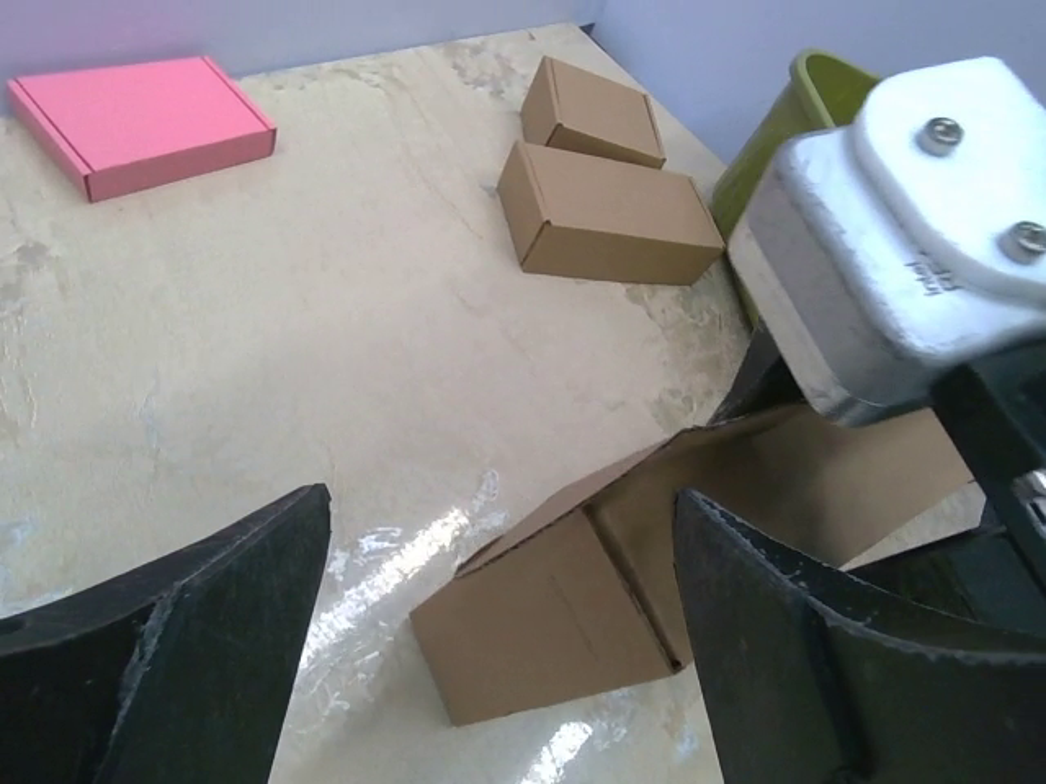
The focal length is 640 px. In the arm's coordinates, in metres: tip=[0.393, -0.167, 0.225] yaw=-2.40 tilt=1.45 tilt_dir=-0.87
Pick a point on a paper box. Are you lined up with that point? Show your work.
Paper box: at (125, 129)
Spot straight below the gripper: (352, 677)
Offset right in the picture ≈ -0.193 m
Offset up in the picture ≈ 0.297 m
Picture right, in the arm's axes = (cos(yaw), sin(yaw)) = (cos(-2.40), sin(-2.40)) = (-0.737, -0.675)
Picture up, in the arm's axes = (-sin(yaw), cos(yaw)) = (0.675, -0.737)
Move = offset right * picture right + offset up * picture up = -0.193 * (-0.737, -0.675) + 0.297 * (0.675, -0.737) = (0.343, -0.089) m
Target = tip + move = (0.393, -0.167) + (0.343, -0.089) = (0.736, -0.256) m
Distance to move = sqrt(0.343^2 + (-0.089)^2) = 0.354 m
Lined up (within 0.02 m)? 0.354 >= 0.02, so no
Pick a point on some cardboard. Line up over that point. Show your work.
Cardboard: at (585, 216)
Spot straight below the gripper: (352, 677)
Offset right in the picture ≈ 0.119 m
Offset up in the picture ≈ 0.334 m
Picture right, in the arm's axes = (cos(yaw), sin(yaw)) = (cos(-2.40), sin(-2.40)) = (-0.737, -0.675)
Picture up, in the arm's axes = (-sin(yaw), cos(yaw)) = (0.675, -0.737)
Move = offset right * picture right + offset up * picture up = 0.119 * (-0.737, -0.675) + 0.334 * (0.675, -0.737) = (0.138, -0.326) m
Target = tip + move = (0.393, -0.167) + (0.138, -0.326) = (0.531, -0.493) m
Distance to move = sqrt(0.138^2 + (-0.326)^2) = 0.354 m
Lined up to begin with (within 0.02 m)? 0.354 >= 0.02, so no
